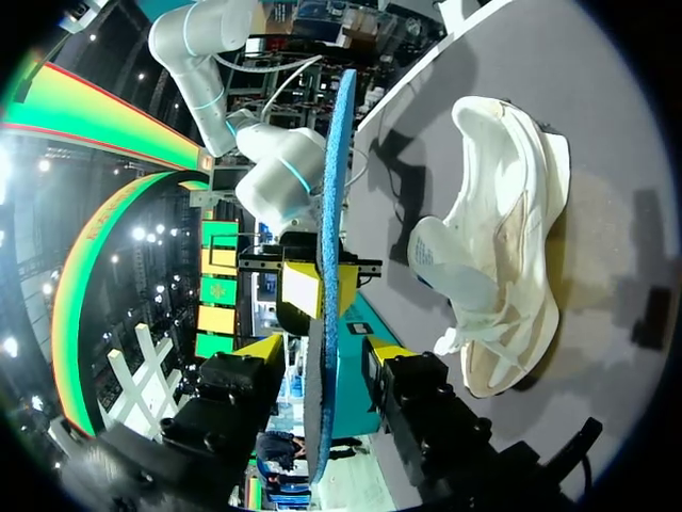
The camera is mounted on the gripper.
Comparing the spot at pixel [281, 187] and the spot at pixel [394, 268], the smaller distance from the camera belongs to the spot at pixel [281, 187].
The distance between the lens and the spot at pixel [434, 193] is 359 millimetres.
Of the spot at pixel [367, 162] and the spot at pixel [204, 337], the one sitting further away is the spot at pixel [204, 337].
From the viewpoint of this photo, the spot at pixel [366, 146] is 743 millimetres away.
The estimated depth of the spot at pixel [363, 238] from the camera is 736 millimetres.
